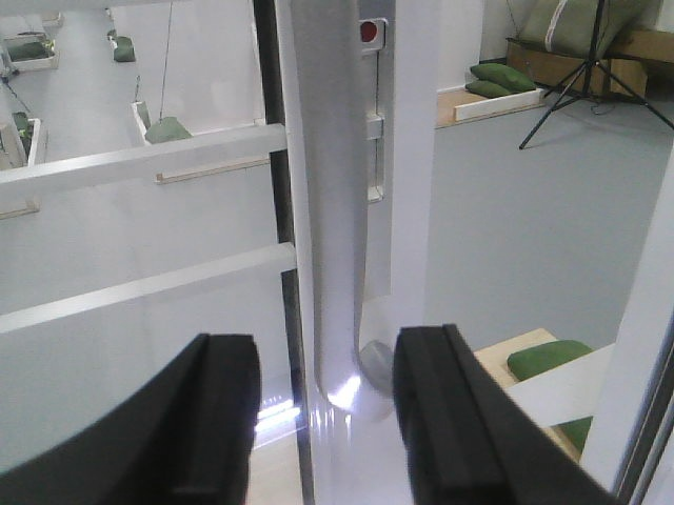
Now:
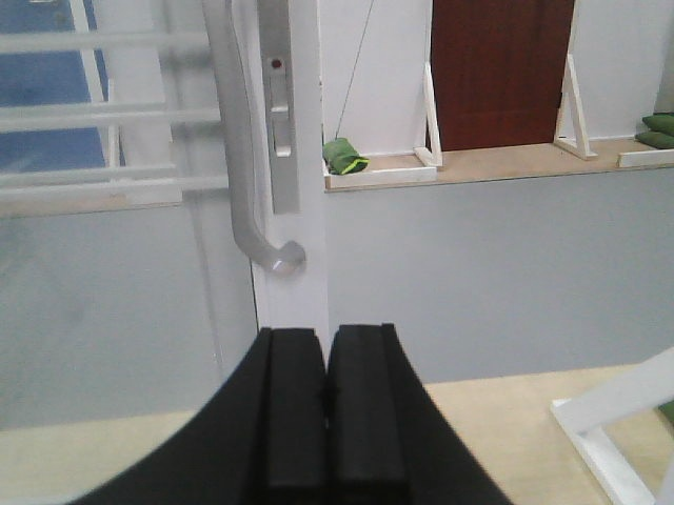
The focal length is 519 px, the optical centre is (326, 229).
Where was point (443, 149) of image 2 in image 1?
hidden
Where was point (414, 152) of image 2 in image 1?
[255, 124]
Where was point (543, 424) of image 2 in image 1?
hidden
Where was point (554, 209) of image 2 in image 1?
hidden
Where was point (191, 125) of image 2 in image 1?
out of view
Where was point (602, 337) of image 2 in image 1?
[464, 312]
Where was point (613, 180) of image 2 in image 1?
[451, 135]
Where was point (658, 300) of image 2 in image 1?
[509, 260]
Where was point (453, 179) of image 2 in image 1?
hidden
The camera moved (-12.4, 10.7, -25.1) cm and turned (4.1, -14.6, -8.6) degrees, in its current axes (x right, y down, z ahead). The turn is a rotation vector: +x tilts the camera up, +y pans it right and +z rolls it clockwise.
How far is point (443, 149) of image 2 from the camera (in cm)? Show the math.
Match in image 1: hidden, so can't triangulate
Depth by eye ≈ 346.5 cm
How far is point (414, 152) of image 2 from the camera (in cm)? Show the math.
Match in image 1: (255, 124)
Lens distortion: small
With the camera's turn undone = (255, 124) rotated by (-4.1, 14.6, 8.6) degrees = (401, 163)
Shift in x = 401 − 414 = -13 px
Pixels from centre = 401 − 326 = 75 px
Depth = (focal length × move right − pixels from centre × move ahead) ÷ shift = (519 × (-12.4) − 75 × (-25.1)) ÷ (-13) = (-6435.6 − (-1882.5)) ÷ (-13) = -4553.1 ÷ (-13) = 350.2 cm
